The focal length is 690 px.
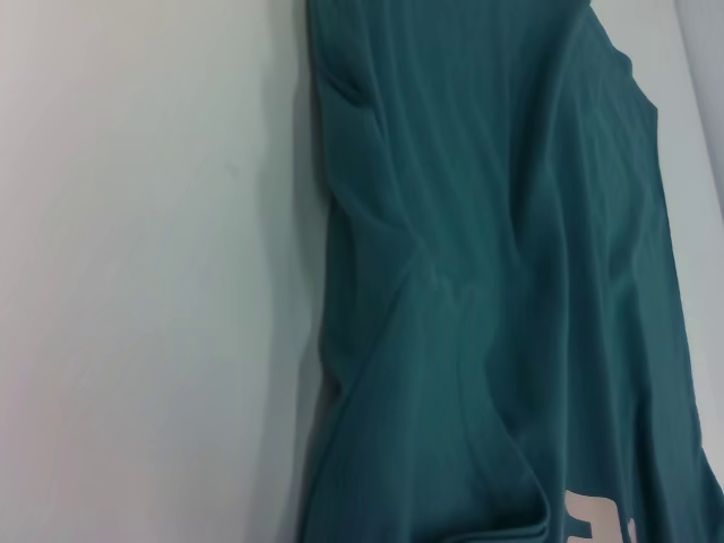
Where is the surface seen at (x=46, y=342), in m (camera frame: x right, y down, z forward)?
(-0.065, 0.014, 0.146)

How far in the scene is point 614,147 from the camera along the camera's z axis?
0.566 m

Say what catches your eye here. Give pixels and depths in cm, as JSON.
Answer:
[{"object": "shirt", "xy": [509, 283], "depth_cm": 32.8}, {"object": "white table", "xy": [136, 283], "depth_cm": 16.8}]

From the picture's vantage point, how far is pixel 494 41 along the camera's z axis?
40.4cm

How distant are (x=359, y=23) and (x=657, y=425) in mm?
299

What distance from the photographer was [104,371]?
15.5 centimetres

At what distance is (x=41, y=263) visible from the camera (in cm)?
15.0

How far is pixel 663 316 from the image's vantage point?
0.527 m

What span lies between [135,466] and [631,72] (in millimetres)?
641

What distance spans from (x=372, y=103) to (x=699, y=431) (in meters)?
0.411

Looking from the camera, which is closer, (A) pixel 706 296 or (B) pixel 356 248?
(B) pixel 356 248

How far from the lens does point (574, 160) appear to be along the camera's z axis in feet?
1.458

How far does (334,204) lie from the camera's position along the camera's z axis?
0.770ft

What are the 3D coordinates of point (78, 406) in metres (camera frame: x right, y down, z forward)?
(-0.059, 0.028, 0.148)

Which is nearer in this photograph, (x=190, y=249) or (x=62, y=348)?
(x=62, y=348)

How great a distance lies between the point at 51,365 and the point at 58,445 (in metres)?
0.016

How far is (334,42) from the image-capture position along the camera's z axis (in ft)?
0.840

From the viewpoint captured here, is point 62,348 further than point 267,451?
No
